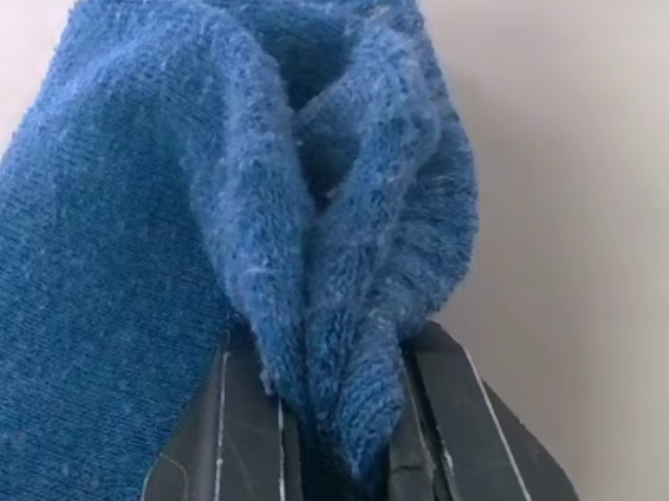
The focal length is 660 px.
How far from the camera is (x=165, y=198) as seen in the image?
9.3 cm

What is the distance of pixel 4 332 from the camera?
92 millimetres

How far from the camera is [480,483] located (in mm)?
62

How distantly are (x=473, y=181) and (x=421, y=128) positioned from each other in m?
0.01

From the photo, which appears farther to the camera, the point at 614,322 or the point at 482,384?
the point at 614,322

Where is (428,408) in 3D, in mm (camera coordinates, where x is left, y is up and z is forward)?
(-10, -16, 69)

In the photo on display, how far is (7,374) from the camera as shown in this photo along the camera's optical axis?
3.56 inches

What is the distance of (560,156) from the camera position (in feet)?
0.36

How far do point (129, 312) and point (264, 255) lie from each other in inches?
1.23

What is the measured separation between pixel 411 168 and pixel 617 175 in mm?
46

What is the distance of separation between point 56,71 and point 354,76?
5.1cm

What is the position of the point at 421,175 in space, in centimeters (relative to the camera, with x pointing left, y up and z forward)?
(-1.1, 0.9, 8.5)

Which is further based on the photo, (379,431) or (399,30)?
(399,30)

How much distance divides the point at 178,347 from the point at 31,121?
4.5cm

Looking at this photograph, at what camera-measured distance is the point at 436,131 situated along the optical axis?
8.1 cm

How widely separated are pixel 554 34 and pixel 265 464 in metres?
0.09

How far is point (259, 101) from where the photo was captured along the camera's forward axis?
82mm

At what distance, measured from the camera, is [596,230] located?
0.344ft

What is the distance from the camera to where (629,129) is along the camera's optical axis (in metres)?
0.11

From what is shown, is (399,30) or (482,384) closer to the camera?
(482,384)

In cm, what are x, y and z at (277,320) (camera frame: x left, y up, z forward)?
(0.6, -0.7, 7.0)
